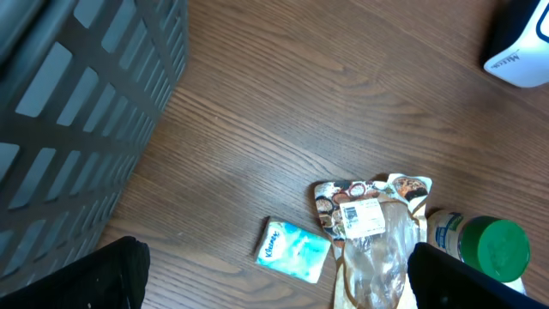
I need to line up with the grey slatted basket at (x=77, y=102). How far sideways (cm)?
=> Left 9.1 cm
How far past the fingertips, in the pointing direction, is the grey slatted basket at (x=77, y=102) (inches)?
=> 2.2 in
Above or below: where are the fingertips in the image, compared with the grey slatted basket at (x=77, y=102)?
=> Below
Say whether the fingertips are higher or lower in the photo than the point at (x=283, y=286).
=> Higher
